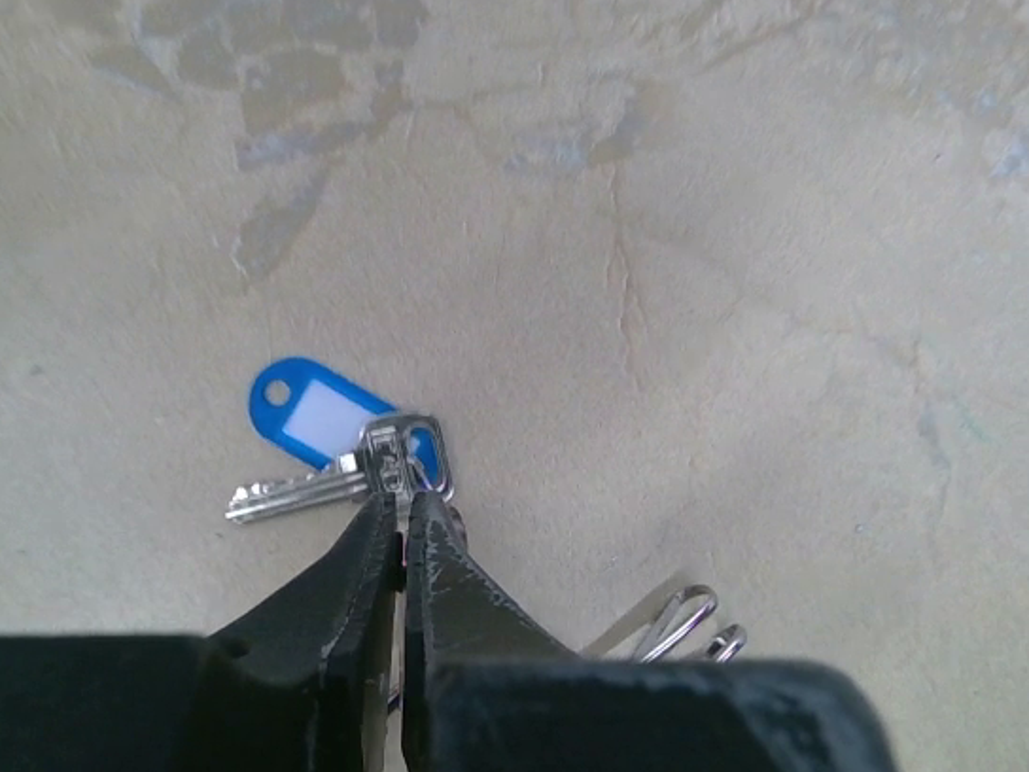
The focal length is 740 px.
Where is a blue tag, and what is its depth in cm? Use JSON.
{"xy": [305, 407], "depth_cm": 17.8}
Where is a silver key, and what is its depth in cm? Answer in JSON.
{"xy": [381, 464], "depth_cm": 17.5}
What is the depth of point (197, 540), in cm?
16.9
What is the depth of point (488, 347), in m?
0.19
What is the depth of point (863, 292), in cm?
21.0
